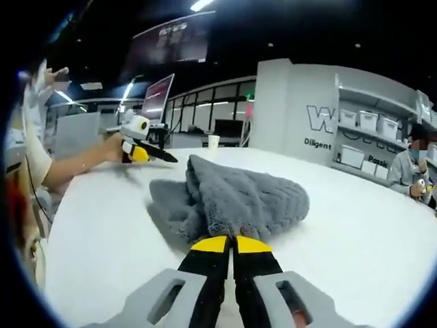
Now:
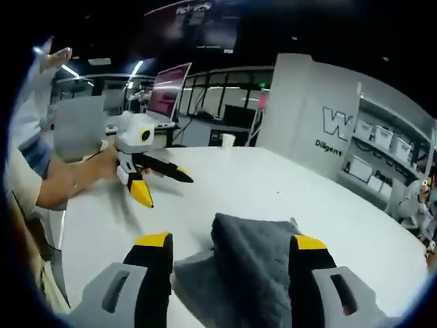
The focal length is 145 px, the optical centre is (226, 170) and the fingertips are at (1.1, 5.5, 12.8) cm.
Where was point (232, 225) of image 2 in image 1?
[204, 163]
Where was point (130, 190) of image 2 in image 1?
[132, 155]
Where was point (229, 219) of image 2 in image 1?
[201, 160]
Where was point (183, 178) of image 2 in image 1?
[170, 159]
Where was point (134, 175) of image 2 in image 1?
[136, 145]
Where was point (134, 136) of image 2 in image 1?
[135, 124]
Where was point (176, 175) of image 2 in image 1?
[164, 157]
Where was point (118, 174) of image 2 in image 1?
[123, 147]
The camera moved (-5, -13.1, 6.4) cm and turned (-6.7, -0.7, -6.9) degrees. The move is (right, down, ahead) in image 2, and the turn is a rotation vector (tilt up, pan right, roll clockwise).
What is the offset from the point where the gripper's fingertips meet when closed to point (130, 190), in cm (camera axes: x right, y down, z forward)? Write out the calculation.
In image 1: (132, 155)
Lens distortion: too large to triangulate
Depth ~ 20.3 cm
Right of the camera ~ -16.2 cm
Down from the camera ~ 3.4 cm
Offset = (right, down, depth) - fingertips = (-16.2, 3.4, 20.3) - (1.1, 5.5, 12.8) = (-17.3, -2.1, 7.5) cm
Between the fingers? no
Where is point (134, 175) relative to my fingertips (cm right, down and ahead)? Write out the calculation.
In image 1: (136, 145)
Lens distortion: too large to triangulate
Depth ~ 20.9 cm
Right of the camera ~ -15.5 cm
Down from the camera ~ 1.0 cm
Offset = (right, down, depth) - fingertips = (-15.5, 1.0, 20.9) - (1.1, 5.5, 12.8) = (-16.6, -4.5, 8.1) cm
Between the fingers? no
